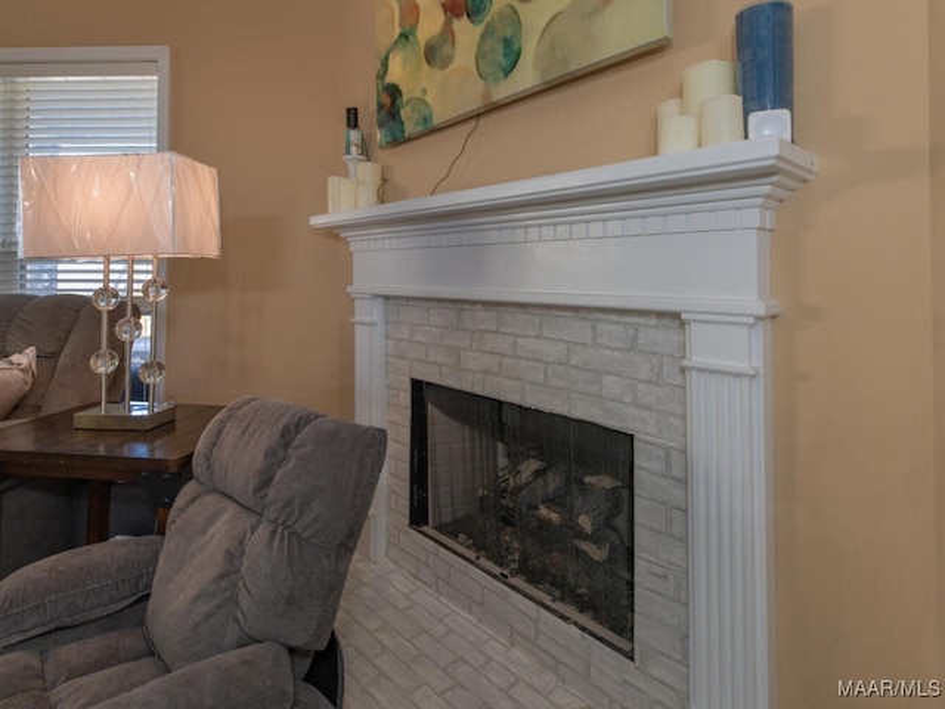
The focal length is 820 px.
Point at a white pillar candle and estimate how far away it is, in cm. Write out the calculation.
Pixel: (706, 83)
Edges: (682, 101), (733, 62)
Apparent span = √((733 − 682)² + (101 − 62)²) = 64 px
Real span ≈ 12.2 cm
Depth = focal length × real span / apparent span = 820 × 12.2 / 64 = 156.3 cm
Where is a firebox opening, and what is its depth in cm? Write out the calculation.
Pixel: (529, 504)
Edges: (414, 398), (632, 598)
Apparent span = √((632 − 414)² + (598 − 398)²) = 296 px
Real span ≈ 77.3 cm
Depth = focal length × real span / apparent span = 820 × 77.3 / 296 = 214.1 cm
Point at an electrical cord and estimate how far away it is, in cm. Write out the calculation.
Pixel: (458, 155)
Edges: (431, 195), (482, 114)
Apparent span = √((482 − 431)² + (195 − 114)²) = 96 px
Real span ≈ 26.5 cm
Depth = focal length × real span / apparent span = 820 × 26.5 / 96 = 226.4 cm
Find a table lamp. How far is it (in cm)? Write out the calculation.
Pixel: (124, 232)
Edges: (112, 155), (136, 427)
Apparent span = √((136 − 112)² + (427 − 155)²) = 273 px
Real span ≈ 67.4 cm
Depth = focal length × real span / apparent span = 820 × 67.4 / 273 = 202.4 cm
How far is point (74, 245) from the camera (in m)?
2.005
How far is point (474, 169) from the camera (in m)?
2.231
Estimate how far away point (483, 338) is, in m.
2.171
